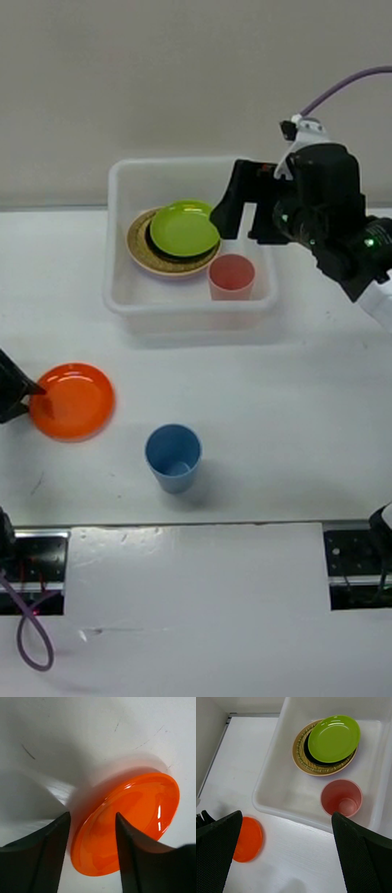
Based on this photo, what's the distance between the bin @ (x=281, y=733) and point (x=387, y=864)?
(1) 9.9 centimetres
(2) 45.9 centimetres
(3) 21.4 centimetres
(2) 45.9 centimetres
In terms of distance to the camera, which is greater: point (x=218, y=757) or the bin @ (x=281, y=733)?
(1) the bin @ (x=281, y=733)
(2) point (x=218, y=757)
(2) point (x=218, y=757)
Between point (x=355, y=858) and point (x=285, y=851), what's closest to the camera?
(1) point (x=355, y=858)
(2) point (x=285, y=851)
(1) point (x=355, y=858)
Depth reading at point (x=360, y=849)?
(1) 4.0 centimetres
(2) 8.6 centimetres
(2) 8.6 centimetres
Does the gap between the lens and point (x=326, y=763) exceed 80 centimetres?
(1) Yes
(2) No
(2) No
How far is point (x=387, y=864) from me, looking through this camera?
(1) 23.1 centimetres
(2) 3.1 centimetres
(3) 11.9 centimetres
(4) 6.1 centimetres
(4) 6.1 centimetres
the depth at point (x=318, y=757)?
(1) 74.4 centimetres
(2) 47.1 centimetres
(2) 47.1 centimetres
